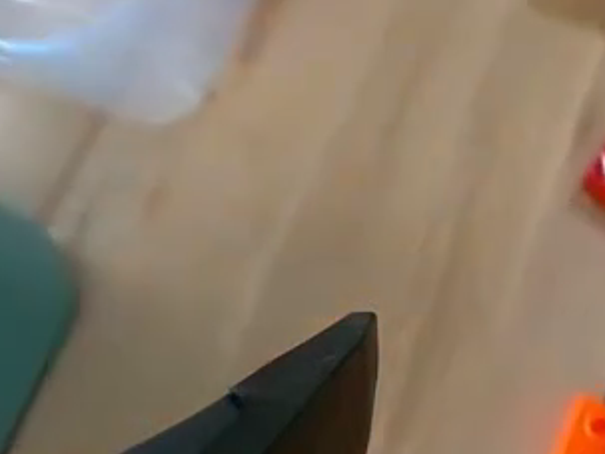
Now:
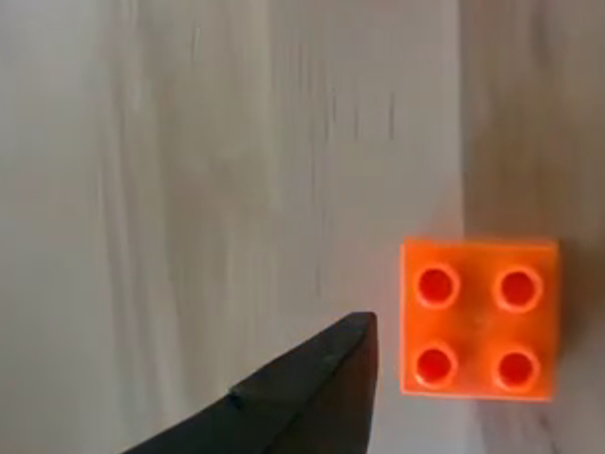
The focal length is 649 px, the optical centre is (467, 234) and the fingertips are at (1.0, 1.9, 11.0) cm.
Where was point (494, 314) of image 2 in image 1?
out of view
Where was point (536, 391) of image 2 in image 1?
out of view
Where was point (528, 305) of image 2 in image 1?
out of view
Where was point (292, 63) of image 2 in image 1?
[540, 266]
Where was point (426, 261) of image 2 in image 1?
[598, 411]
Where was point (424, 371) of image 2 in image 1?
out of view
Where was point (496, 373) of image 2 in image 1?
out of view
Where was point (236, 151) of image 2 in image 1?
[487, 297]
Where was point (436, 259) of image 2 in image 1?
[604, 413]
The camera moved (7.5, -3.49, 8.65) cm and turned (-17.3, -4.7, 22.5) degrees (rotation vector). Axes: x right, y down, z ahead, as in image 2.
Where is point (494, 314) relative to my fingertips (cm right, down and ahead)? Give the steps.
Match in image 1: out of view, so can't triangulate
Estimated depth ~ 12.8 cm
Right of the camera = (x - centre x) * depth / focal length = (494 - 467) * 12.8 / 649 = 0.5 cm
Down from the camera = (y - centre y) * depth / focal length = (314 - 234) * 12.8 / 649 = 1.6 cm
From the fingertips = (right, down, depth) - fingertips = (0.5, 1.6, 12.8) - (1.0, 1.9, 11.0) = (-0.5, -0.3, 1.8) cm
Between the fingers? no
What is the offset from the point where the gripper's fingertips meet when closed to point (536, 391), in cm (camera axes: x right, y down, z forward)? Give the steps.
Match in image 1: out of view, so can't triangulate
Estimated depth ~ 13.0 cm
Right of the camera = (x - centre x) * depth / focal length = (536 - 467) * 13.0 / 649 = 1.4 cm
Down from the camera = (y - centre y) * depth / focal length = (391 - 234) * 13.0 / 649 = 3.1 cm
From the fingertips = (right, down, depth) - fingertips = (1.4, 3.1, 13.0) - (1.0, 1.9, 11.0) = (0.4, 1.2, 2.0) cm
Between the fingers? no
